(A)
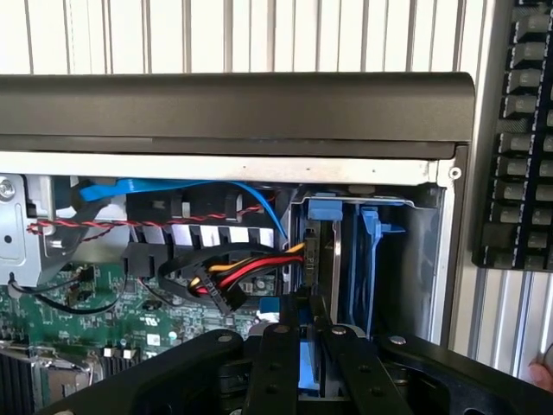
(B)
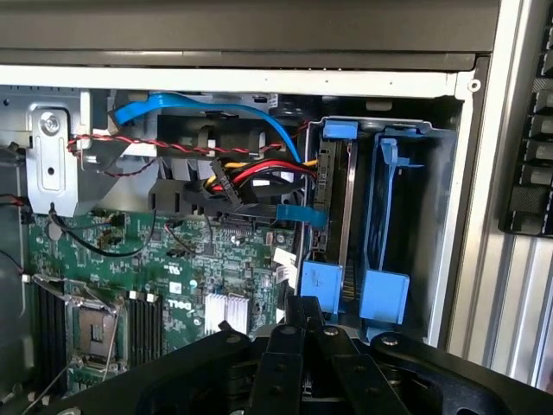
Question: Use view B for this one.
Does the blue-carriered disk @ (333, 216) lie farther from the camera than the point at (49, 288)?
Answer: no

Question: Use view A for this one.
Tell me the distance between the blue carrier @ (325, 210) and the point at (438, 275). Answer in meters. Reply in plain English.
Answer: Taking depth into account, the blue carrier @ (325, 210) and the point at (438, 275) are 0.060 m apart.

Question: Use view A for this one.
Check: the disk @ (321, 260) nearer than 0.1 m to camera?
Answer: no

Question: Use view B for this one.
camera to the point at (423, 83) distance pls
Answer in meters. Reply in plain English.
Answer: The point at (423, 83) is at a depth of 0.146 m.

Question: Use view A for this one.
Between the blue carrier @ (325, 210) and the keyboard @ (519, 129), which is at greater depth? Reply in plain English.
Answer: For the blue carrier @ (325, 210) versus the keyboard @ (519, 129), the deeper object is the keyboard.

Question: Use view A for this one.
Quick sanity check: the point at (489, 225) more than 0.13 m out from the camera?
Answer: yes

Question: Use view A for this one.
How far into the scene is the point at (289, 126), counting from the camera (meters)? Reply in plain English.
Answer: The estimated depth of the point at (289, 126) from the camera is 0.147 m.

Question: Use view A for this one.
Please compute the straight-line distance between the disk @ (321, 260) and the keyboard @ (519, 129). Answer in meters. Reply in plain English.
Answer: distance from the disk @ (321, 260) to the keyboard @ (519, 129) is roughly 0.221 m

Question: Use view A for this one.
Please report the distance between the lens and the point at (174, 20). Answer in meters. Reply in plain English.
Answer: The camera sees the point at (174, 20) at a depth of 0.320 m.

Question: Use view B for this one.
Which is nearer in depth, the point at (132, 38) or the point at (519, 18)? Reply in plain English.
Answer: Looking at the point at (132, 38) and the point at (519, 18), the camera sits closer to the point at (132, 38).

